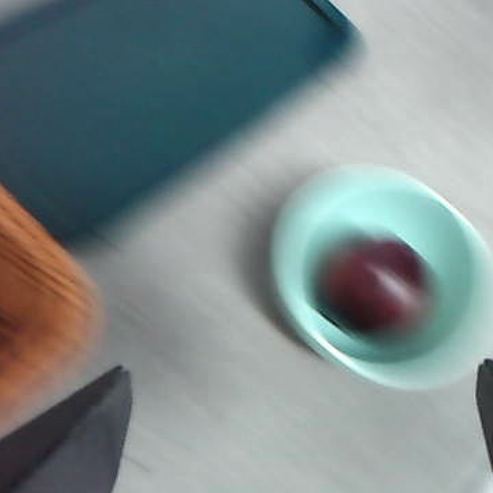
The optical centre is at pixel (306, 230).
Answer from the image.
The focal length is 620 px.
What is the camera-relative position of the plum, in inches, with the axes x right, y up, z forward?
1.4, -1.0, 13.2
